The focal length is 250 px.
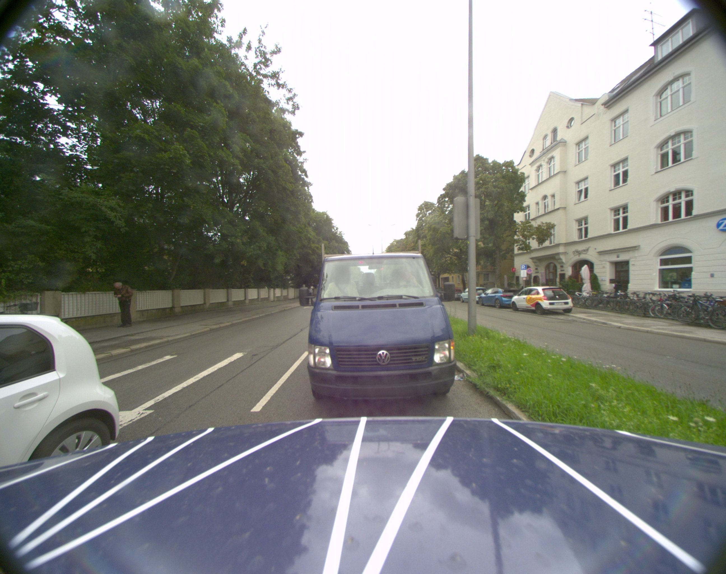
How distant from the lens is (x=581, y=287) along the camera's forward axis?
2123 centimetres

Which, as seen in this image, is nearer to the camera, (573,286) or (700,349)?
(700,349)

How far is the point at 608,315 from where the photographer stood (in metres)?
13.4

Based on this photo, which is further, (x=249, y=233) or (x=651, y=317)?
(x=249, y=233)

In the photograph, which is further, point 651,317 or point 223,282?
point 223,282

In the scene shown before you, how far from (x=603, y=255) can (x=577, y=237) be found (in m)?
3.42

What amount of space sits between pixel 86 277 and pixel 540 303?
2071 centimetres

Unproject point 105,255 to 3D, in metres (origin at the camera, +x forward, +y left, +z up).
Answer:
(10.02, 10.16, 1.36)

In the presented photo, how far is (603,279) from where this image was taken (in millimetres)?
20988

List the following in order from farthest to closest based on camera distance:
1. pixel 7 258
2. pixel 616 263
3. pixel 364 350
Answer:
pixel 616 263 → pixel 7 258 → pixel 364 350

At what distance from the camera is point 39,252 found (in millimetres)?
8024

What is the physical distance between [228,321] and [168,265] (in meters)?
4.40

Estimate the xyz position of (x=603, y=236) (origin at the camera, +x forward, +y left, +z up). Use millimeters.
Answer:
(20759, -19462, 4317)

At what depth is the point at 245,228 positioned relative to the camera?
45.3ft

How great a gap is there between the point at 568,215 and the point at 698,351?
75.0 feet

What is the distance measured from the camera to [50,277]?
8.51 m

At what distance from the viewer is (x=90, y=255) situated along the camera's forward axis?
8345mm

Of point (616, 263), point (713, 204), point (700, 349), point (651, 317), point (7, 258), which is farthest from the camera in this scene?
point (616, 263)

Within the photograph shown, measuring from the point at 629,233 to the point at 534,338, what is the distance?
1860cm

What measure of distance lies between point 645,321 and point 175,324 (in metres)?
20.9

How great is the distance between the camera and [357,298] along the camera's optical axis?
4.61m

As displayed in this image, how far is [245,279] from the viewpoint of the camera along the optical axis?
22.2m

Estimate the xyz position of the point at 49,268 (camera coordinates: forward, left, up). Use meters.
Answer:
(8.34, 10.30, 0.69)
